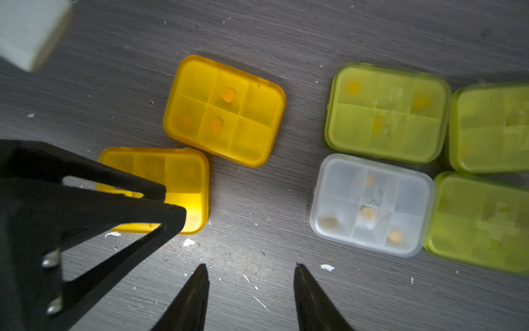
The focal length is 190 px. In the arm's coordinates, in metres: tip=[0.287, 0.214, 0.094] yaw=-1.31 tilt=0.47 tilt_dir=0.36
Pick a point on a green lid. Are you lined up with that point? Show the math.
Green lid: pixel (386, 107)
Where the gripper would land: (263, 224)
Gap right in the picture ≈ 0.099 m
Gap up in the picture ≈ 0.097 m
Picture right, in the arm's axes = (cos(yaw), sin(yaw)) = (cos(-1.31), sin(-1.31)) = (0.258, -0.966)
Picture up, in the arm's axes = (-sin(yaw), cos(yaw)) = (0.966, 0.258)
Move = gap right · picture right + gap up · picture up = 0.099 · (0.258, -0.966) + 0.097 · (0.966, 0.258) = (0.119, -0.071) m
Target = tip + move = (0.287, 0.214) + (0.119, -0.071) = (0.406, 0.143) m
Distance to move = √(0.119² + (-0.071)²) = 0.139 m
Lined up (within 0.02 m)? 0.139 ≥ 0.02, so no
